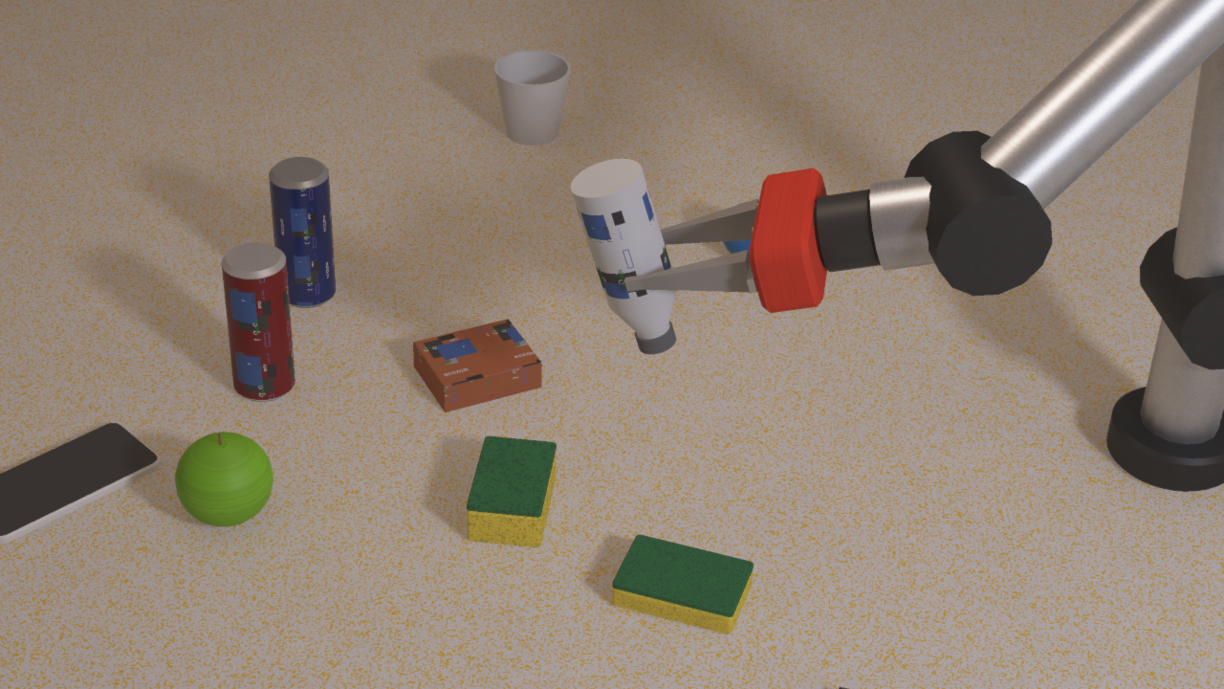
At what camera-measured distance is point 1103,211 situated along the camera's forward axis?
2026 mm

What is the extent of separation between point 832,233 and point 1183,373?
0.37 metres

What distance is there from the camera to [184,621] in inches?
59.18

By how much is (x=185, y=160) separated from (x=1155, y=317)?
3.203ft

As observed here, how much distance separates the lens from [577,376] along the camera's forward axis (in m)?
1.77

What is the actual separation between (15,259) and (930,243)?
3.037ft

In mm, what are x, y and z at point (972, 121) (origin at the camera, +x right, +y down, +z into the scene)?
(390, -242, 2173)

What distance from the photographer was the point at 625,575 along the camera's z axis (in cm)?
152.3

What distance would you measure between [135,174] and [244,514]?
58.8 centimetres

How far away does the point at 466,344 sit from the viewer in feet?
5.77

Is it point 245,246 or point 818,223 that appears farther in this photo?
point 245,246

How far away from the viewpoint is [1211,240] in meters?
1.55

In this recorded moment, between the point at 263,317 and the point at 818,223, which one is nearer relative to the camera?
the point at 818,223

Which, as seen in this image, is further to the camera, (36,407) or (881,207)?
(36,407)

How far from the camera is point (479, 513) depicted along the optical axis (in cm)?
156.8

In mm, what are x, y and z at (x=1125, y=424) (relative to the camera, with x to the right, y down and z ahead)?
(430, 67, 1679)

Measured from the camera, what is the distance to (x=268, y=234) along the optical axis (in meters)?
1.95
